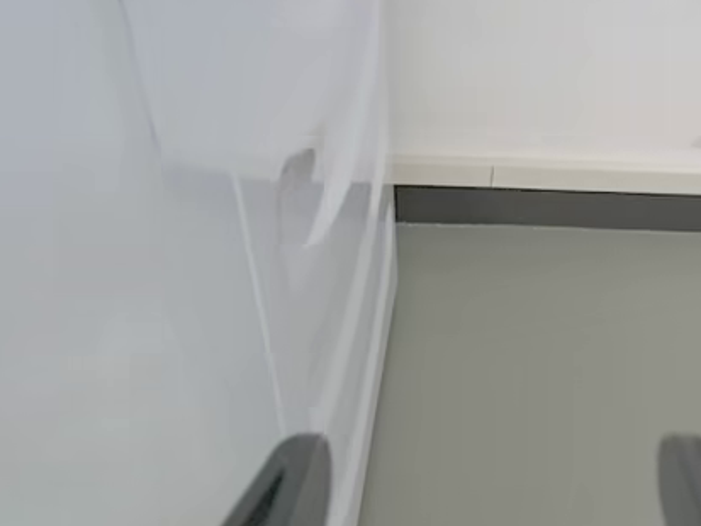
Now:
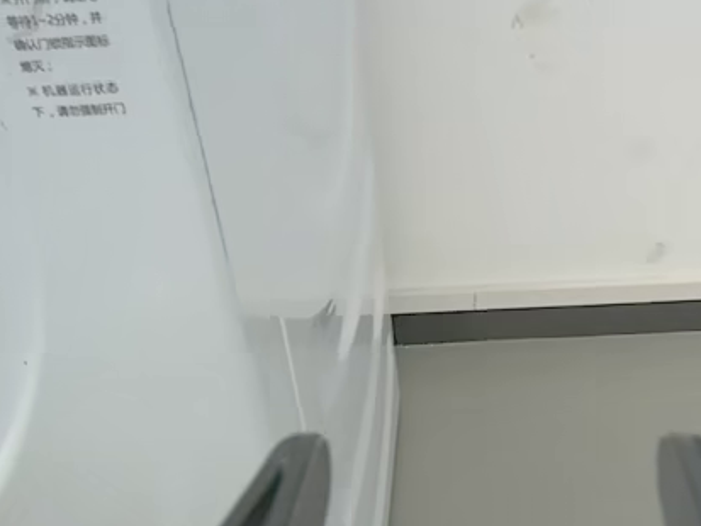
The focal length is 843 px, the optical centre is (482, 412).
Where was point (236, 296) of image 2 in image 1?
[138, 108]
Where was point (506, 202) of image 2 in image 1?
[538, 59]
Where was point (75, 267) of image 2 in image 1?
out of view
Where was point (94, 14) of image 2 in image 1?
out of view
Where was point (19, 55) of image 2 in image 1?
out of view
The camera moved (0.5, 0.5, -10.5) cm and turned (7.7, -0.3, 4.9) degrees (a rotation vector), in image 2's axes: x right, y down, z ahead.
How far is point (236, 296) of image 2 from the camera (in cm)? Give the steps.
Match in image 1: (138, 108)
Lens distortion: small
Corrected for the turn = (138, 108) rotated by (-7.7, 0.3, -4.9) degrees = (136, 260)
Disparity in x = 136 - 236 = -100 px
Pixels from centre = 136 - 482 = -346 px
Depth = (focal length × move right - pixels from centre × move ahead) / disparity = (843 × 0.5 - (-346) × (-10.5)) / (-100) = (421.5 - 3633) / (-100) = -3211.5 / (-100) = 32.1 cm
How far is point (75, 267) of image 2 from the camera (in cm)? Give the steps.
Match in image 1: out of view, so can't triangulate
Estimated depth ≈ 30.0 cm
